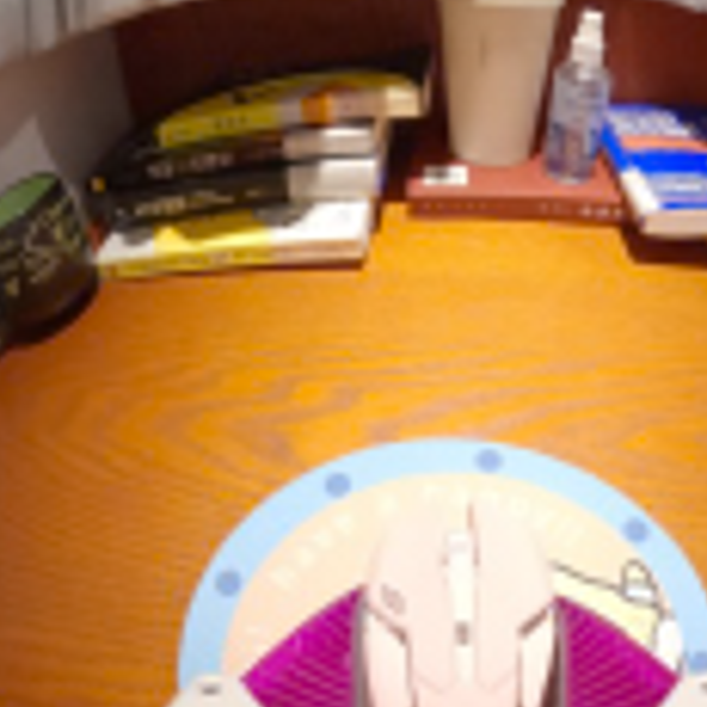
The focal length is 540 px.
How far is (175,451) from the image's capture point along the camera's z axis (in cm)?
26.7

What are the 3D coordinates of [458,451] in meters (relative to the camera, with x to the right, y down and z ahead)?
(0.047, 0.045, 0.241)

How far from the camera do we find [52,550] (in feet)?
0.759

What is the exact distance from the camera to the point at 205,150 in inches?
14.51

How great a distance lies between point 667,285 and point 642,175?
0.285 feet

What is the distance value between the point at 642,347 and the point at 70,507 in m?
0.329

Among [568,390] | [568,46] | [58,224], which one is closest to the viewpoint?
[568,390]

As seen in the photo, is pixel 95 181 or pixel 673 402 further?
pixel 95 181

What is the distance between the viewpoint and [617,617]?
17.3 cm

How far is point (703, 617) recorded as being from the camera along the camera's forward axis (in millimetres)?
164

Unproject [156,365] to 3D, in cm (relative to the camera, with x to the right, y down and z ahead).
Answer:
(-12.1, 0.6, 31.4)

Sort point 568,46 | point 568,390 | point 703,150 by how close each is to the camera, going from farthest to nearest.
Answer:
point 568,46, point 703,150, point 568,390

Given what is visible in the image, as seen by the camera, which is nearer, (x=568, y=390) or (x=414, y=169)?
(x=568, y=390)

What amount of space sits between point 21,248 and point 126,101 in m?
0.278

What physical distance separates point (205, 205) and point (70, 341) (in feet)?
0.450

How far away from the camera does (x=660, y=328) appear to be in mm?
285

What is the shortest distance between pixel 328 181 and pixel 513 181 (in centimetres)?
13.6

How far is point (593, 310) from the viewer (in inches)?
11.86

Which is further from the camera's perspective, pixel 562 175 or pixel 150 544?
pixel 562 175

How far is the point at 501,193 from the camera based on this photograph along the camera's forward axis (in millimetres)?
365

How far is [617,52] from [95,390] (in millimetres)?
508

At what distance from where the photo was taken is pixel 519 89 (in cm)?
34.2

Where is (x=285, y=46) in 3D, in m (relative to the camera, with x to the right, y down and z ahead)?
(-0.076, -0.291, 0.449)
